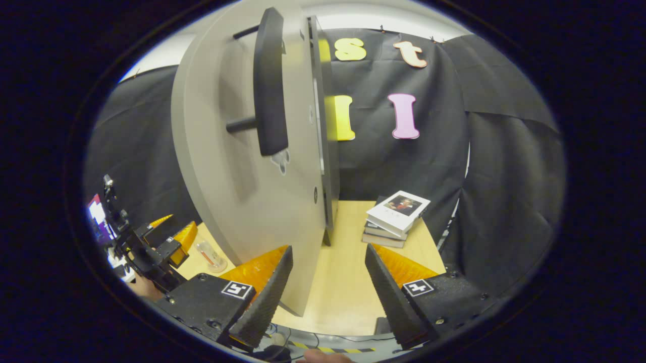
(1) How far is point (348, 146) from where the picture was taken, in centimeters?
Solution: 76.5 centimeters
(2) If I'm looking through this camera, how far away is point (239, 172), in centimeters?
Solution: 10.1 centimeters
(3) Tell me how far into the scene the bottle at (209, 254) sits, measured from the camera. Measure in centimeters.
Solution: 36.2 centimeters
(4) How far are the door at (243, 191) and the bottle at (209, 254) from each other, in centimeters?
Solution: 46.2 centimeters
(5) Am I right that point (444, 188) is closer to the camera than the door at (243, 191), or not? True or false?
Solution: false
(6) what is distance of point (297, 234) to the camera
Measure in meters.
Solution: 0.213 meters
